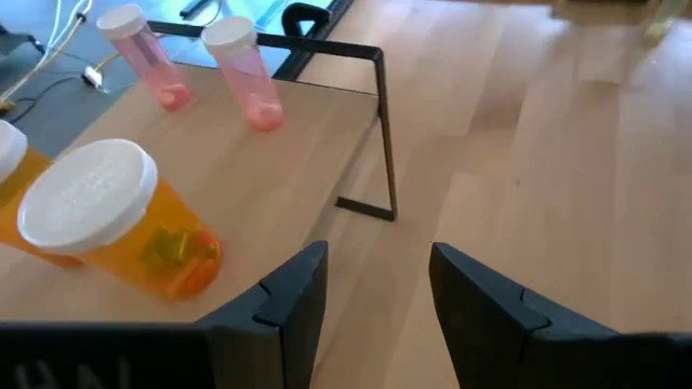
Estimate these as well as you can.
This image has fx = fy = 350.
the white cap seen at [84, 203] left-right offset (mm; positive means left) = 109
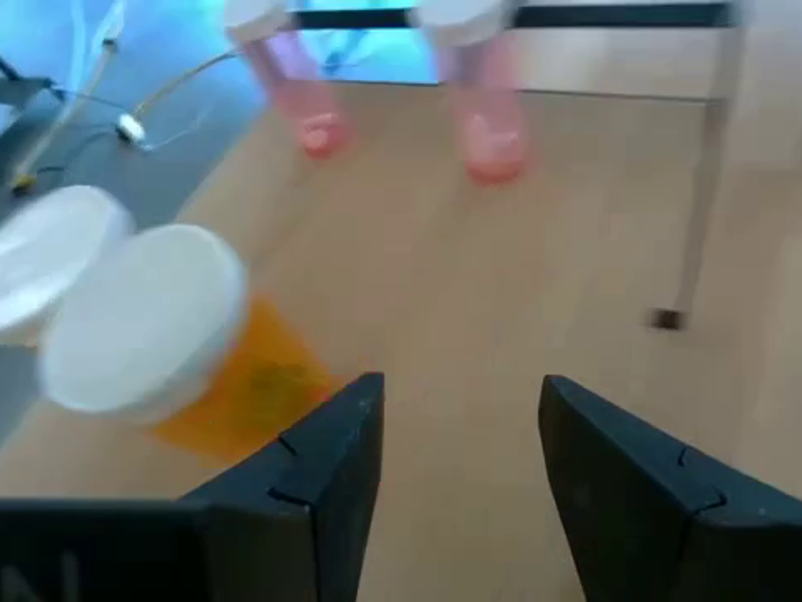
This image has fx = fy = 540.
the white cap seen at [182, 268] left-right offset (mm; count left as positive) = 63
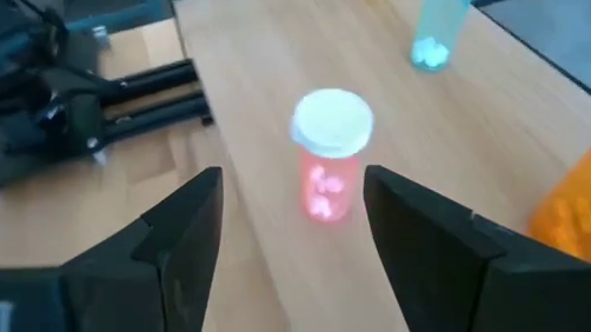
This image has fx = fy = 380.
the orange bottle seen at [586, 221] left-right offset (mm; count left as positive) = -110
